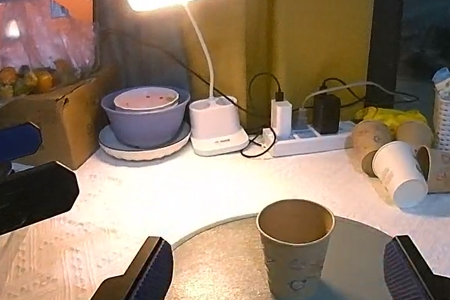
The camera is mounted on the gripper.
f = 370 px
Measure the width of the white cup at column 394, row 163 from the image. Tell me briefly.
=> Approximately 5.5 cm.
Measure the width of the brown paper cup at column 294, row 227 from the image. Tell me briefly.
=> Approximately 5.6 cm.
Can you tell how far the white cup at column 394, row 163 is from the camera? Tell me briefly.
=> Its depth is about 50.1 cm.
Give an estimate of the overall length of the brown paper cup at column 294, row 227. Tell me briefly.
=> Best guess, 10.0 cm.
